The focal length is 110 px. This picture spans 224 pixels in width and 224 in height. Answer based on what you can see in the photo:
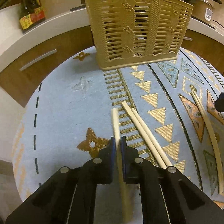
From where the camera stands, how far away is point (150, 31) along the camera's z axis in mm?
124

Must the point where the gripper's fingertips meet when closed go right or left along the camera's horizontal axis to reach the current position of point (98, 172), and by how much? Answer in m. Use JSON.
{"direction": "left", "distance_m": 0.019}

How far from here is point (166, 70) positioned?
0.175 m

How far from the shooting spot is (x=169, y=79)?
164mm

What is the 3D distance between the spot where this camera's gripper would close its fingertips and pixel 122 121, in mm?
28

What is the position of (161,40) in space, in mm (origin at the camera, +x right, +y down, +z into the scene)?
(85, -129, 141)

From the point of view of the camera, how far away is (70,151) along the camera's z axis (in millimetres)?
128

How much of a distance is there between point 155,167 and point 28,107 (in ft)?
0.776

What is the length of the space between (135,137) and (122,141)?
0.022 m

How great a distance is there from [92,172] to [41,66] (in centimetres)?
33.5

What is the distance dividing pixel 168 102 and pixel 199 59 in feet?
0.702

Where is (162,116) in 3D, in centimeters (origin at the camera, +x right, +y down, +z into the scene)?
(7.0, 0.6, 13.6)

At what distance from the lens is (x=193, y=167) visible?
98 millimetres

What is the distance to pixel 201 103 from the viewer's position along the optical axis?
0.135 metres

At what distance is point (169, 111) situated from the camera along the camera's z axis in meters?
0.138

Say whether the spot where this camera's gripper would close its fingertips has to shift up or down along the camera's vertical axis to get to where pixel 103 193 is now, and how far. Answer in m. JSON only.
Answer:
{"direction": "down", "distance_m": 0.060}

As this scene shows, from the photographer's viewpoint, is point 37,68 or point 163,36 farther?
point 37,68

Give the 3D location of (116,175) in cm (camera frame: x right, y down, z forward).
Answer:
(0.4, 7.5, 10.9)

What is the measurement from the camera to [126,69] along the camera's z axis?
0.597 feet

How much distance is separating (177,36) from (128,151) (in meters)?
0.217

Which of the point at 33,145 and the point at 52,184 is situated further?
the point at 33,145

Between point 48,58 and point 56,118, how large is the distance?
0.213 metres

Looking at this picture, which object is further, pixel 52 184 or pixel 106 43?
pixel 106 43

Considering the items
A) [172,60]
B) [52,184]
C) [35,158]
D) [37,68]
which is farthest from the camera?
[37,68]

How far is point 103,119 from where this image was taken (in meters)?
0.144

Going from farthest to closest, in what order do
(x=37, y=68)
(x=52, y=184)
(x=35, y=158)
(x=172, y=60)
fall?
(x=37, y=68) → (x=172, y=60) → (x=35, y=158) → (x=52, y=184)

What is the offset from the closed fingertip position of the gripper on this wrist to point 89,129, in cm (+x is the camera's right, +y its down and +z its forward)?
(-3.9, -1.4, 1.0)
